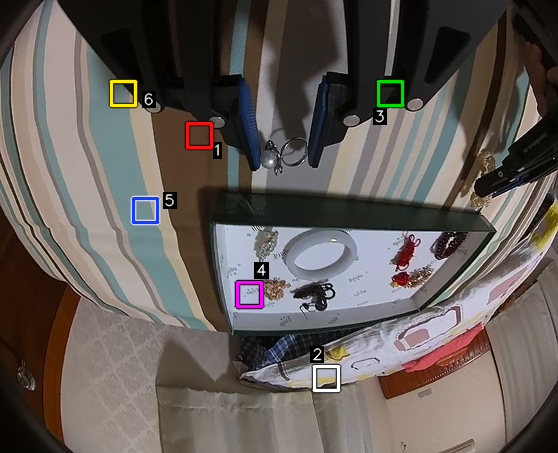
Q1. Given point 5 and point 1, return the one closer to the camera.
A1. point 1

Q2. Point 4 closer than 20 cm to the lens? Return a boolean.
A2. False

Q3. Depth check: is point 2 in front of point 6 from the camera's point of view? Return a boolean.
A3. False

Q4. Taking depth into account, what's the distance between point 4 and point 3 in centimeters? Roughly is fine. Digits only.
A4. 25

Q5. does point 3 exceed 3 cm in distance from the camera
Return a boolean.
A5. True

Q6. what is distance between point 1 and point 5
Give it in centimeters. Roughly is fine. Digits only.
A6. 9

